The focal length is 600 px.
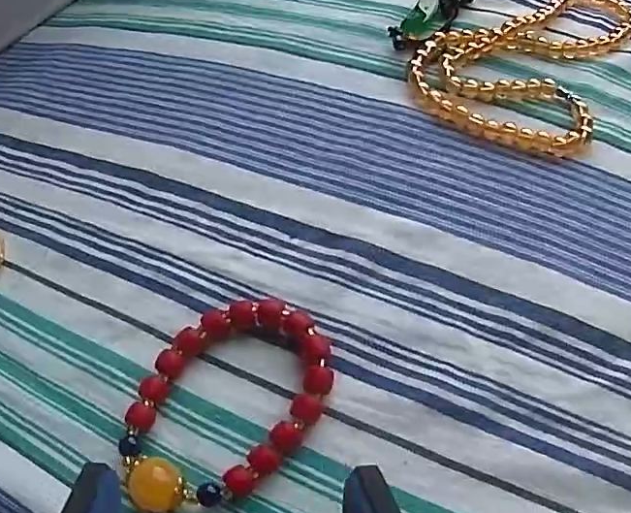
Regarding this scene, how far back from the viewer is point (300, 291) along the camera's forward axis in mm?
199

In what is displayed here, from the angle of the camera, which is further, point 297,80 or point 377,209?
point 297,80

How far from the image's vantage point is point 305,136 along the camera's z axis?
0.233 metres

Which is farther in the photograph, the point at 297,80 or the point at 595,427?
the point at 297,80

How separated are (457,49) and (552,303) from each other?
4.65 inches

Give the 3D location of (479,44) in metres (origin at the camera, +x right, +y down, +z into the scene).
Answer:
(0.074, -0.094, 0.246)

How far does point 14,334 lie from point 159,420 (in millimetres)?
71

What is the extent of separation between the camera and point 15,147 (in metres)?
0.254

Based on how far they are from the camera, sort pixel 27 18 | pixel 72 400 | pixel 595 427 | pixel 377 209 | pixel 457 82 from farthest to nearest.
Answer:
pixel 27 18, pixel 457 82, pixel 377 209, pixel 72 400, pixel 595 427

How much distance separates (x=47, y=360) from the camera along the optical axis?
19.6 cm

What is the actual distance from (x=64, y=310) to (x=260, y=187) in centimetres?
8.7

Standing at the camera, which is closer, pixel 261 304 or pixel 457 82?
pixel 261 304

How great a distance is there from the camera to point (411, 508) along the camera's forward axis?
0.526 ft

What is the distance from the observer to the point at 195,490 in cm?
16.9

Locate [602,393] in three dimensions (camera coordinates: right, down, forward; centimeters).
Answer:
(9.2, 4.1, 17.1)

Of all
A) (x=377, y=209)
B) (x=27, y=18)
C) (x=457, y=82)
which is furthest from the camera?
(x=27, y=18)

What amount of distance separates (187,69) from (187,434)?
167 millimetres

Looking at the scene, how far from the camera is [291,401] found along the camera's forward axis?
0.591ft

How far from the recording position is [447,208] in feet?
0.686

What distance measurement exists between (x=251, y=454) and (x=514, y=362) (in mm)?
86

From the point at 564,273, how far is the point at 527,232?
0.020 metres

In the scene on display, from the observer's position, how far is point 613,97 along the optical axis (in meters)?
0.228

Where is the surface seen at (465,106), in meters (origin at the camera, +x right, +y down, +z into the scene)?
(0.062, -0.061, 0.232)
